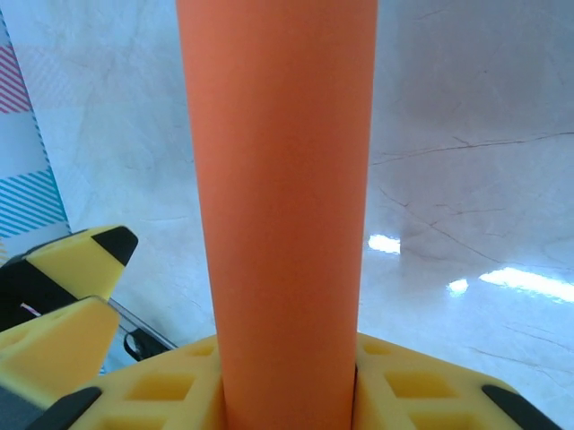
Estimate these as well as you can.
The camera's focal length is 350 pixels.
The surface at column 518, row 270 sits 14.6 cm from the camera.
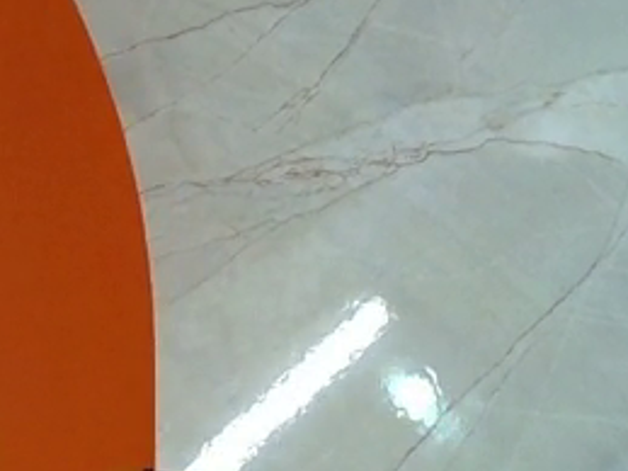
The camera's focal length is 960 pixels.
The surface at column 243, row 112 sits 16.1 cm from the camera.
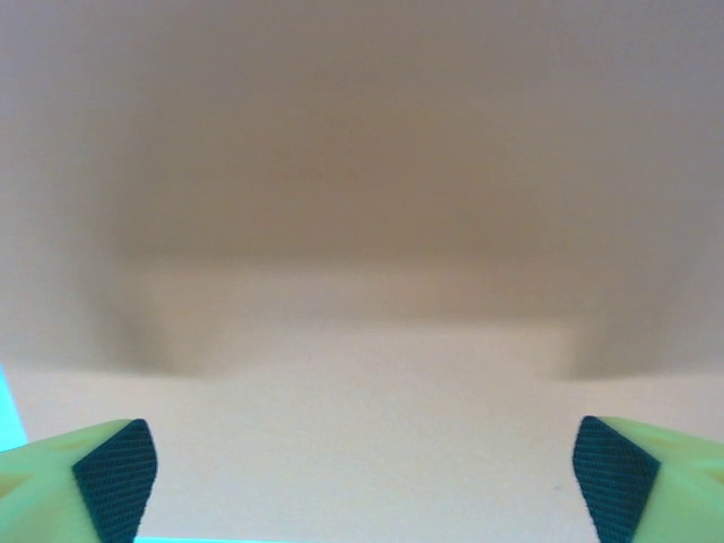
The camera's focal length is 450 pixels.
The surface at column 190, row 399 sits 11.1 cm from the camera.
